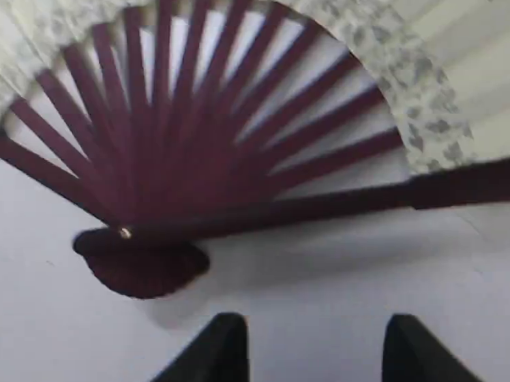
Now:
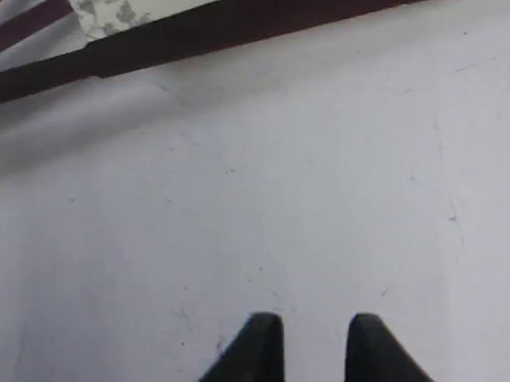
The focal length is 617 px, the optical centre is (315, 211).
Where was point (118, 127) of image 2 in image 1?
[418, 257]
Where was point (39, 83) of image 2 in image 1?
[358, 208]
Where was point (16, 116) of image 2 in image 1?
[322, 229]
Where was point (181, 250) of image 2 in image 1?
out of view
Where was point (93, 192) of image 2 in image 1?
[381, 316]
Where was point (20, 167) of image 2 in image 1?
[318, 278]
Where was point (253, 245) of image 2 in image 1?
out of view
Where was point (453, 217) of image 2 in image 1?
out of view
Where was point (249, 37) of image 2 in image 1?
out of view
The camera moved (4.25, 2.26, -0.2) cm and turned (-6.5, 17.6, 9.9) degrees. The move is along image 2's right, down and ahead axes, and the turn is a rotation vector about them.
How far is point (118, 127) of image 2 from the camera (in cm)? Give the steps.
Match in image 1: (418, 257)
Lens distortion: small
Without the rotation = (418, 257) rotated by (6.5, -17.6, -9.9) degrees = (228, 185)
Shift in x = 228 - 118 = 110 px
Pixels from centre = 228 - 315 = -87 px
Depth = (focal length * move right - pixels from centre * move ahead) / shift = (617 * 4.25 - (-87) * (-0.2)) / 110 = (2622.25 - 17.4) / 110 = 2604.85 / 110 = 23.7 cm
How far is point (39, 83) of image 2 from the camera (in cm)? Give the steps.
Match in image 1: (358, 208)
Lens distortion: small
Without the rotation = (358, 208) rotated by (6.5, -17.6, -9.9) degrees = (158, 146)
Shift in x = 158 - 39 = 119 px
Pixels from centre = 158 - 315 = -157 px
Depth = (focal length * move right - pixels from centre * move ahead) / shift = (617 * 4.25 - (-157) * (-0.2)) / 119 = (2622.25 - 31.4) / 119 = 2590.85 / 119 = 21.8 cm
